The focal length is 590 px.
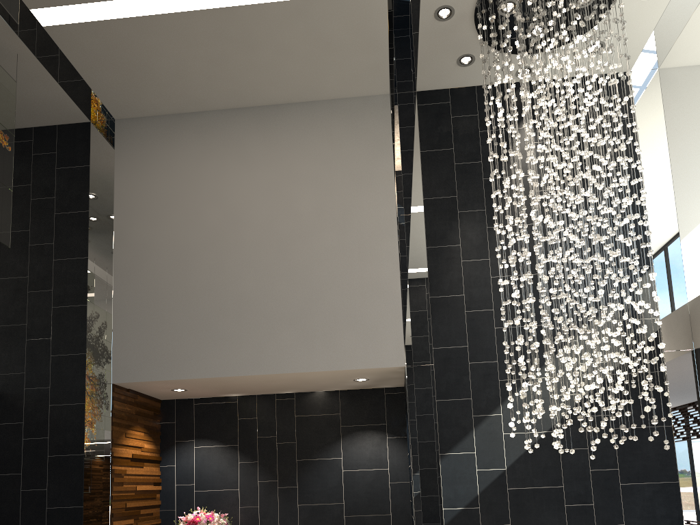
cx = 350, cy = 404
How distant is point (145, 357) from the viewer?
21.2ft

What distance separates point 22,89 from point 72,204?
121 cm

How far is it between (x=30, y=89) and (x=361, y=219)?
3.81 m

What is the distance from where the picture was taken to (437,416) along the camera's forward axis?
241 inches

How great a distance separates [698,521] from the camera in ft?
18.9

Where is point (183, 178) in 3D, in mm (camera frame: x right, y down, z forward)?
(-1898, -2578, 6722)

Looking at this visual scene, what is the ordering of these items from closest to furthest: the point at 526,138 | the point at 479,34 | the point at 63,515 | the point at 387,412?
the point at 526,138
the point at 479,34
the point at 63,515
the point at 387,412

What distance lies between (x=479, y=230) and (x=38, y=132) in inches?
208

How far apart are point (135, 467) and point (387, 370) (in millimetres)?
3164

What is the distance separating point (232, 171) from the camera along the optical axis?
668 centimetres

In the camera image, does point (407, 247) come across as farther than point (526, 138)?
Yes

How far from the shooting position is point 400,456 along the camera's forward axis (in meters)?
7.38

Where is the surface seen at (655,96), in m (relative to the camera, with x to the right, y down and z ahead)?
(3.32, -3.34, 6.39)

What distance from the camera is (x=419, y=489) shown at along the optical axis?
19.8 feet

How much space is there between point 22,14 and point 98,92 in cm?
111

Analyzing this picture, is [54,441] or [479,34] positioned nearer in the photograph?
[479,34]

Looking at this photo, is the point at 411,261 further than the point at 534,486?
Yes

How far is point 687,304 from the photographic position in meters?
6.06

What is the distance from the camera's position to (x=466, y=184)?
21.1 ft

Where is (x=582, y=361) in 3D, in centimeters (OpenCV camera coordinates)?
(239, -44, 607)

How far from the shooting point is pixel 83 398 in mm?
6466

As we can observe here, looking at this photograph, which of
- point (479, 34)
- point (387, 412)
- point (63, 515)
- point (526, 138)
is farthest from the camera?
point (387, 412)

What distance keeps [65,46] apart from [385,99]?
10.8 feet
